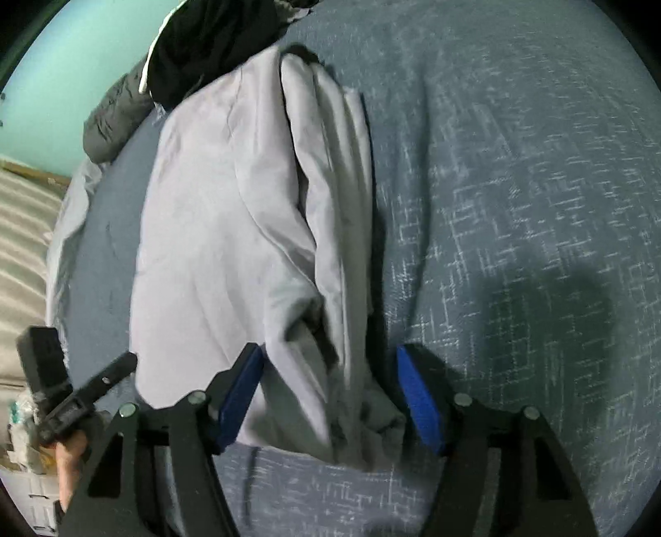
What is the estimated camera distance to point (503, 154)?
11.1 centimetres

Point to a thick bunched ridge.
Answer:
(339, 231)

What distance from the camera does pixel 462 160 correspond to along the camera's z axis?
0.123 metres

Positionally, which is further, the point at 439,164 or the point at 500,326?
the point at 439,164

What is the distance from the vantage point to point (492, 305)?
103 mm

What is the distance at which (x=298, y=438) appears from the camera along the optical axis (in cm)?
9.6

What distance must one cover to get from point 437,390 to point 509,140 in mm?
146

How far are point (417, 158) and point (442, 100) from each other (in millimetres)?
60

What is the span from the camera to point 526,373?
87 millimetres

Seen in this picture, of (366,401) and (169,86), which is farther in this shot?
(169,86)

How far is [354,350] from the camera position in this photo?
0.344 ft

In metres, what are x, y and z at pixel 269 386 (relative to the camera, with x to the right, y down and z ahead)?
(-0.028, 0.050, 0.108)

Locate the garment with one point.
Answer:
(231,231)

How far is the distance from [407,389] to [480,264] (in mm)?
69

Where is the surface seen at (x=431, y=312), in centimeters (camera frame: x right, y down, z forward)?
(5.0, 1.8, 11.7)

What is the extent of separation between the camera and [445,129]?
131 mm

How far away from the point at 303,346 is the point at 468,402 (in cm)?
6.7

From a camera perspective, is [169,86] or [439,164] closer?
[439,164]

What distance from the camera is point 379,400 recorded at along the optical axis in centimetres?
10.5
